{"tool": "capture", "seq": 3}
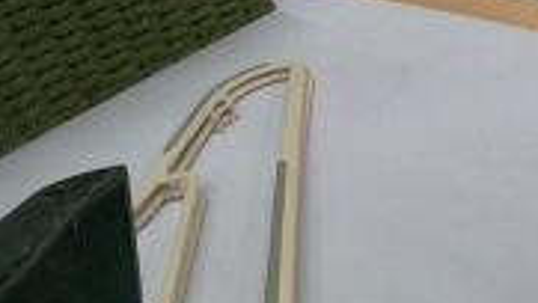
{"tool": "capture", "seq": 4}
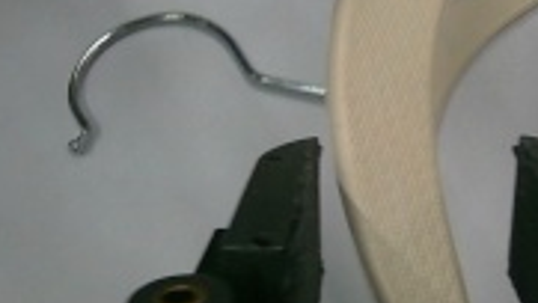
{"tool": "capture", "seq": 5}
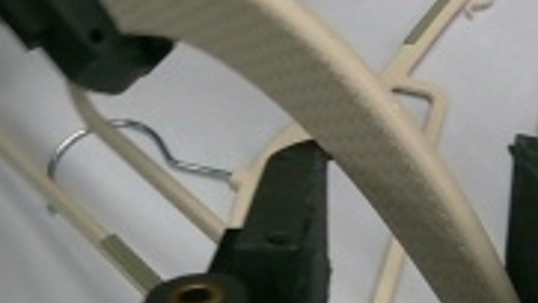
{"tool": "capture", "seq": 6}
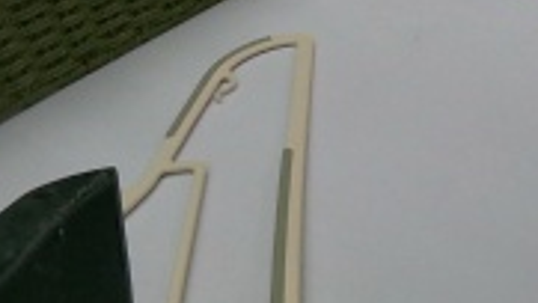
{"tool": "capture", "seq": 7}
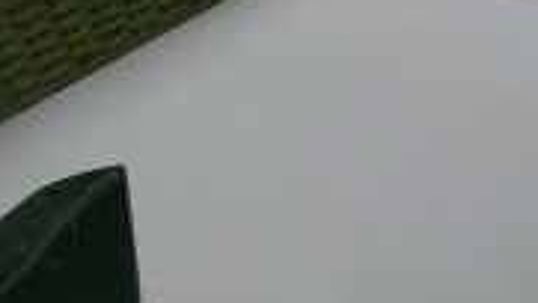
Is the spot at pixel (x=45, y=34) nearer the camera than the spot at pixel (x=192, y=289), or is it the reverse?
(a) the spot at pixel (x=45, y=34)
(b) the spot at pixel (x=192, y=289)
b
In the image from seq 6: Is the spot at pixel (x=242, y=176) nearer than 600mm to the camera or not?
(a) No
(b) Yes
b
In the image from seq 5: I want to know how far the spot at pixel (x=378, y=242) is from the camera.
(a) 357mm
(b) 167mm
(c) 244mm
c
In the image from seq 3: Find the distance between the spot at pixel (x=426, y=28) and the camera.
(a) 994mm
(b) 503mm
b
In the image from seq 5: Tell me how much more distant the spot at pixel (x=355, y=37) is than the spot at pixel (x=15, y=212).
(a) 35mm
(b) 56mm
b
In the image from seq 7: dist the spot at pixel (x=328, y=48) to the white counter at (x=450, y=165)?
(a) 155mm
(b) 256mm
a
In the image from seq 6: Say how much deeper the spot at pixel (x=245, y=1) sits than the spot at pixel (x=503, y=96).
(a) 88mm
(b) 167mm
b
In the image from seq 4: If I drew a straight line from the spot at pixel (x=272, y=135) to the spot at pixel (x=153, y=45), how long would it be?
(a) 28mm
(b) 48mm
b
